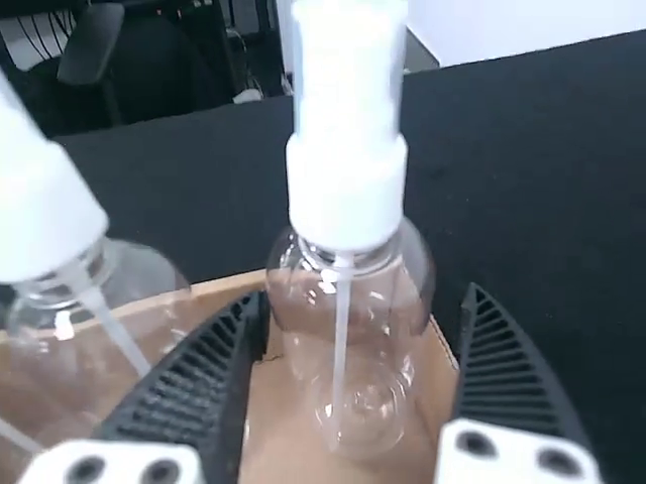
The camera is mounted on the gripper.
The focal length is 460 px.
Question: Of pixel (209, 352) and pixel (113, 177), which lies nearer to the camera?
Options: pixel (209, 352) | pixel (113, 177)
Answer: pixel (209, 352)

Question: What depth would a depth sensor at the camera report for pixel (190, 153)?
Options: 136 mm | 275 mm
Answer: 275 mm

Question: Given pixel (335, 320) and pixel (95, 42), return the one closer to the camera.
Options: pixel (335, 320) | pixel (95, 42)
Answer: pixel (335, 320)

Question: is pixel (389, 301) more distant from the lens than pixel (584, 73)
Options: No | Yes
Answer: No

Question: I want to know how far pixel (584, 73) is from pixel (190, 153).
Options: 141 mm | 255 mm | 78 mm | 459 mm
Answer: 255 mm

